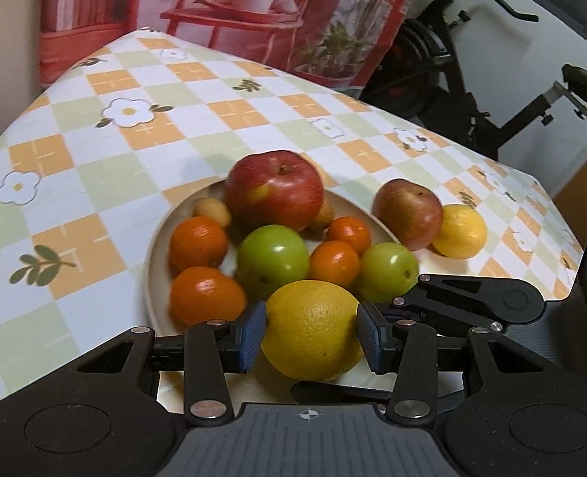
Estimate depth: point x=443, y=82.
Answer: The depth is 124.6 centimeters.
I'd like the distance from the camera to point x=330, y=473.
Answer: Roughly 4.5 centimeters from the viewpoint.
Give the depth of point x=503, y=253 relative to the camera.
Answer: It's roughly 37.7 centimeters from the lens.
Which is more close to camera, point x=116, y=8 or point x=486, y=58?
Answer: It looks like point x=116, y=8 is nearer.
